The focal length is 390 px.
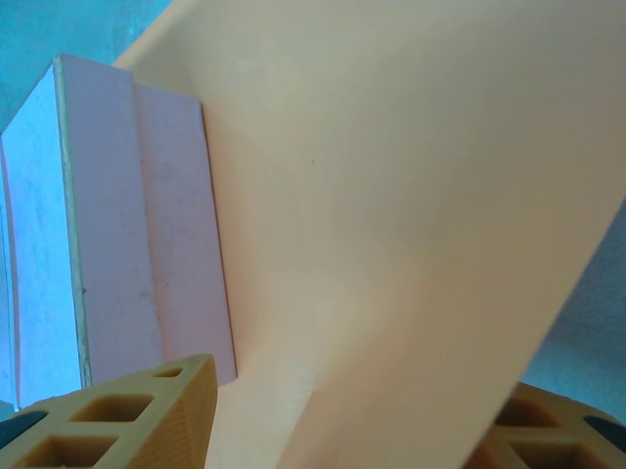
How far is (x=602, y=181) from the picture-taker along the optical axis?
0.10m

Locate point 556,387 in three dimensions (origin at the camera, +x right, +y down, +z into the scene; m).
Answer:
(0.067, 0.043, 0.105)

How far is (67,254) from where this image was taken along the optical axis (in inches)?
5.78

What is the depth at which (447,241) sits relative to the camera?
12.3cm

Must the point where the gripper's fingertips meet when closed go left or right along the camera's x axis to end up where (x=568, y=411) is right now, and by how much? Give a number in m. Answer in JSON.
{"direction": "right", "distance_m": 0.043}

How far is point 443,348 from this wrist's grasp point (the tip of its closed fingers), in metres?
0.05

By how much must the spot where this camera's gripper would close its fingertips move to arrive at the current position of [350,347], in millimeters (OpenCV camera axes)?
(15, 10, 54)

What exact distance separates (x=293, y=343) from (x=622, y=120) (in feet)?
0.44

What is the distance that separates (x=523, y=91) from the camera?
4.27 inches

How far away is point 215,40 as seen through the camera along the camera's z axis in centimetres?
19.8

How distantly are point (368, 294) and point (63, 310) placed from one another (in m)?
0.12

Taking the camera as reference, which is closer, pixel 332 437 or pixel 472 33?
pixel 472 33

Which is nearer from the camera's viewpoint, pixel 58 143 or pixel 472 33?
pixel 472 33

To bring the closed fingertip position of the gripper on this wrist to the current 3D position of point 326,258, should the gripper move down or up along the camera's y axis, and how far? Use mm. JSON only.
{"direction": "up", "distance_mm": 23}

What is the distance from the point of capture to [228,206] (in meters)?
0.19

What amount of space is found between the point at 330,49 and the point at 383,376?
126 mm

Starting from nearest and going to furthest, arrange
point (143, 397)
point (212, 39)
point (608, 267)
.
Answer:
point (143, 397)
point (608, 267)
point (212, 39)

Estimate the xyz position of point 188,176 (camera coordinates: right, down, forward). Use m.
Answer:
(-0.060, -0.027, 0.189)

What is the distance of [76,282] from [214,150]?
91 millimetres

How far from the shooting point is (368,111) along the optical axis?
0.14 metres

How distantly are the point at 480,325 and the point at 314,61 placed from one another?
11.7 centimetres

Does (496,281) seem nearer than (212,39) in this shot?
Yes

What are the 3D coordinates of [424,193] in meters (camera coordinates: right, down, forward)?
(0.038, -0.013, 0.128)

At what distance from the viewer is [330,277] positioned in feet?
0.50

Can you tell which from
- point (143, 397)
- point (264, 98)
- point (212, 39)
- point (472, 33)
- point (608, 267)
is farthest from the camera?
point (212, 39)

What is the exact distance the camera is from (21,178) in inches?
7.31

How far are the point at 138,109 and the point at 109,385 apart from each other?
0.14 m
